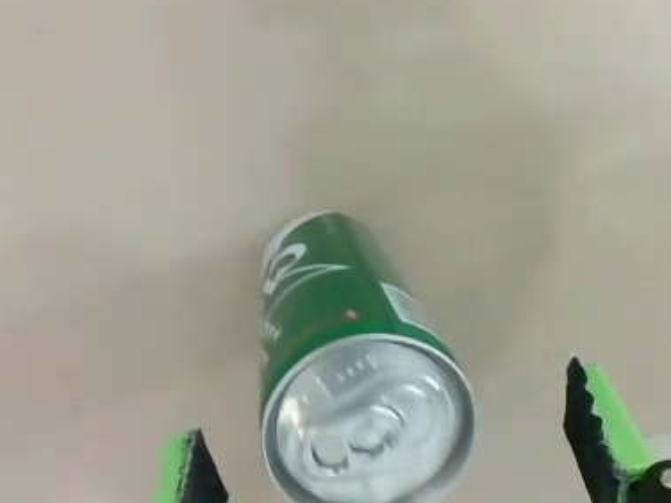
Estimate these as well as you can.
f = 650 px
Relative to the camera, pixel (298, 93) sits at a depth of 253 millimeters.
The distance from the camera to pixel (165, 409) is 284 millimeters.
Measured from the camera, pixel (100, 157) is 251 millimeters away.
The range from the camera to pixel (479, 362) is 294 millimeters.
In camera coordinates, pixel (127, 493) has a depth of 295 millimeters.
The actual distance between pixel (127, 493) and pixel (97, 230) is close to 133 millimeters.
